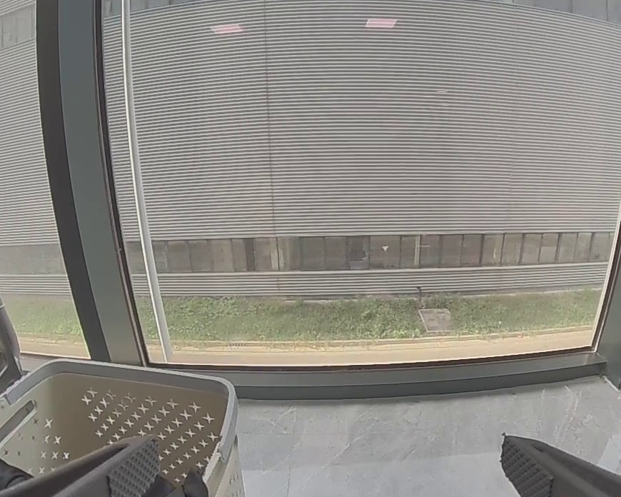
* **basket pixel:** <106, 410>
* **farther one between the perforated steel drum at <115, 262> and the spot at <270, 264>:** No perforated steel drum in this image.
